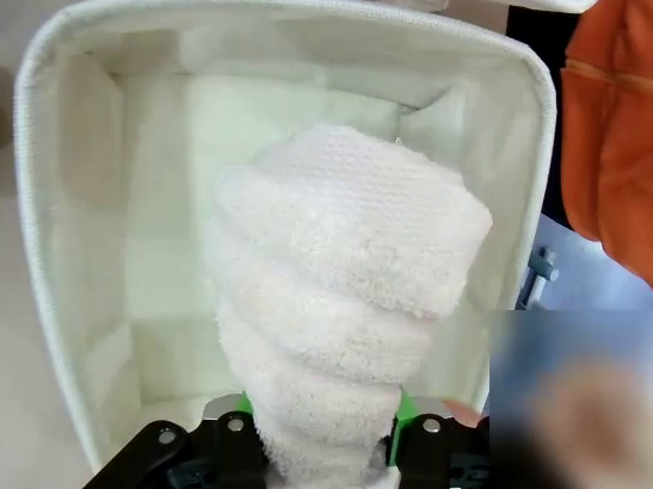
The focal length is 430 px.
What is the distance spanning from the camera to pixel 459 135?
0.753ft

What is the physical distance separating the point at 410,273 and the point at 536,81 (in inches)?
5.40

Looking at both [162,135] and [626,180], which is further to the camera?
[626,180]

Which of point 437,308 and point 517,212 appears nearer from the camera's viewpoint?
point 437,308

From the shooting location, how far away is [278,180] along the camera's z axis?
94 mm

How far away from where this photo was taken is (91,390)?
0.545ft

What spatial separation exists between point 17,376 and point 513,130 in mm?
362

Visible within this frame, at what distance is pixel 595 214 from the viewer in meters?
0.403

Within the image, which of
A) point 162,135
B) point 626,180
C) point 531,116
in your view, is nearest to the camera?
point 531,116

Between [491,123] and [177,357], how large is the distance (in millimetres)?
253

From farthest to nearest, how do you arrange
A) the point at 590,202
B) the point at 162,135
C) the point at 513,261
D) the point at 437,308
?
the point at 590,202 → the point at 162,135 → the point at 513,261 → the point at 437,308

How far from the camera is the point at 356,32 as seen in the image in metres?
0.157

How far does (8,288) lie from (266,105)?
0.207 meters

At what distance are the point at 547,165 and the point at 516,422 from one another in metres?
0.137

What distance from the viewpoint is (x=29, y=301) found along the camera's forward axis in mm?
242

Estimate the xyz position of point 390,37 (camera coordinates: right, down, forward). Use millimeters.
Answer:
(26, -84, 160)

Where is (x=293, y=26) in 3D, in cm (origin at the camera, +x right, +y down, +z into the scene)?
(-1.2, -8.2, 14.9)

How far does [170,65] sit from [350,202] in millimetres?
161

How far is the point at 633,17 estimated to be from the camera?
286mm

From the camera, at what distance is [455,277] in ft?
0.325

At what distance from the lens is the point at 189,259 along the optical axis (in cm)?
26.9

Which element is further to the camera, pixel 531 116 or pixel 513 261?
pixel 513 261

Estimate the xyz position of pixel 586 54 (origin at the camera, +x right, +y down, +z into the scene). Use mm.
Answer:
(259, -194, 352)
